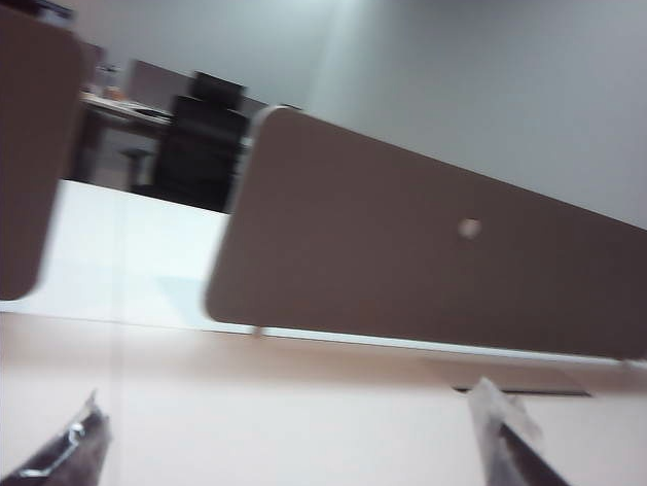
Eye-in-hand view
relative depth the point at column 219, row 12 wrt the point at column 625, row 403	2.91 m
measured depth of the point at column 55, row 157	0.54 m
d(the point at column 404, row 118, the point at column 625, row 403)	2.34 m
camera range to the point at column 232, row 453	0.48 m
the point at column 114, row 132 observed depth	3.48 m
the point at column 404, row 118 depth from viewpoint	3.00 m
